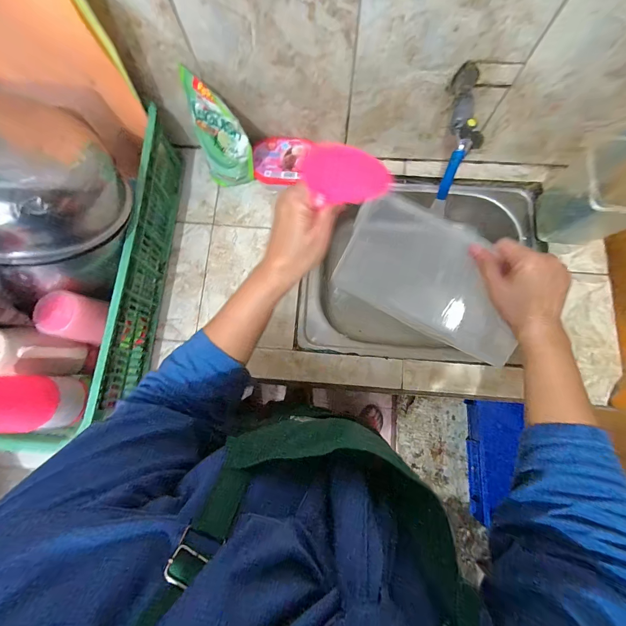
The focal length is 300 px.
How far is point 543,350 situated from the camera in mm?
332

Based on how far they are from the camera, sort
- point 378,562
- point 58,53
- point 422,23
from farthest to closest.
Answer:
1. point 58,53
2. point 422,23
3. point 378,562

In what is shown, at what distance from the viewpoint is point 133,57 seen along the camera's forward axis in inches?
18.80

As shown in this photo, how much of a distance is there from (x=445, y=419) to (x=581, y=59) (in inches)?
43.43

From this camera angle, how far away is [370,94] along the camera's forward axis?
1.671 feet

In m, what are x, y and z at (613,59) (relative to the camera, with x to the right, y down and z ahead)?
(0.427, -0.360, 0.427)

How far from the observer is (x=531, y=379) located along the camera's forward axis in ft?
1.102

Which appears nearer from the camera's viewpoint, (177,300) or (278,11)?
(278,11)

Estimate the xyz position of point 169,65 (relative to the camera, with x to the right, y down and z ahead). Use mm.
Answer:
(-238, -410, 499)

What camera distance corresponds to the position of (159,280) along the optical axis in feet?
1.965

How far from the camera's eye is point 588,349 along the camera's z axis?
549mm

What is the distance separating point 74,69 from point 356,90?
0.444m

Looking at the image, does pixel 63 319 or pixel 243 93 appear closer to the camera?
pixel 63 319

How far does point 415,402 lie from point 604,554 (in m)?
0.983

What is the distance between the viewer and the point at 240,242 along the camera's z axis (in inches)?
24.78

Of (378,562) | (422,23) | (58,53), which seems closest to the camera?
(378,562)

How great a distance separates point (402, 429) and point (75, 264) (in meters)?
1.163

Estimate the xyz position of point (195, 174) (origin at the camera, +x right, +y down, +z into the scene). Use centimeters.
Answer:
(-25.5, -30.1, 65.3)

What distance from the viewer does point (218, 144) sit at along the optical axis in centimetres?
56.7

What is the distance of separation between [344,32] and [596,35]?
338 millimetres

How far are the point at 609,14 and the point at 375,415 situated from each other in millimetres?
1203

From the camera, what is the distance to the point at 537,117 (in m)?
0.528

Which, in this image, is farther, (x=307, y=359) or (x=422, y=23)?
(x=307, y=359)
